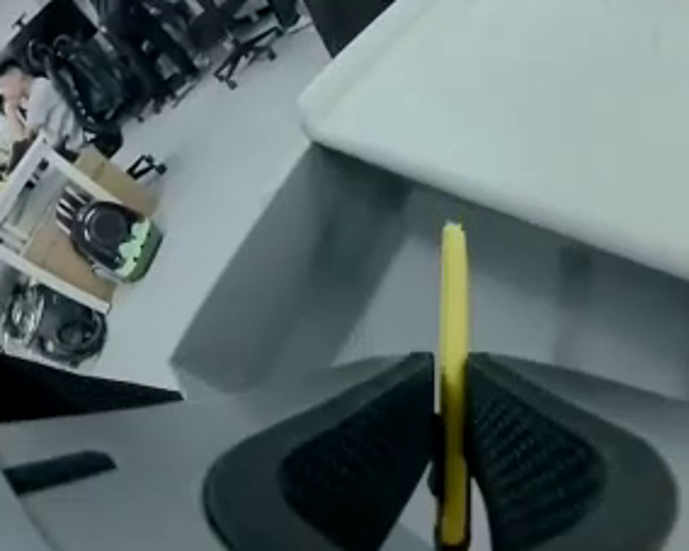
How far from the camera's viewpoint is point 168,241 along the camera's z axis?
1.920m

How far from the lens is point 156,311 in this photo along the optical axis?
1.704m

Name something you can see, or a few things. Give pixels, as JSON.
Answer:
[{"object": "knife", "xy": [452, 367]}, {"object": "open grey box", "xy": [272, 246]}]

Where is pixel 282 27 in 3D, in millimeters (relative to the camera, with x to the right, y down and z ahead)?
(-550, -1743, 2314)

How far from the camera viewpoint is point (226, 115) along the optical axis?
7.432 feet

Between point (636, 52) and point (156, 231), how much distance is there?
2.123m

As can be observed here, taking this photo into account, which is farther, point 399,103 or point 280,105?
point 280,105

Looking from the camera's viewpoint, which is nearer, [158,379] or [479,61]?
[479,61]

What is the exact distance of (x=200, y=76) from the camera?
3002 mm

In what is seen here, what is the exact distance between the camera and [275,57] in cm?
234.0

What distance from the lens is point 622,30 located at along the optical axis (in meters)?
0.077

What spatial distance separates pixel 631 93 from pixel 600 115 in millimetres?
13

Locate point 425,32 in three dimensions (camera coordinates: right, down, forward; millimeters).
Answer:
(32, -109, 138)

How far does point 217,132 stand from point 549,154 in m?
2.456

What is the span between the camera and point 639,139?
67 mm

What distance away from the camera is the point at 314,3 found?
80.9cm

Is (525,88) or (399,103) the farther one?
(399,103)

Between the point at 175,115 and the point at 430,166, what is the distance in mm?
3306
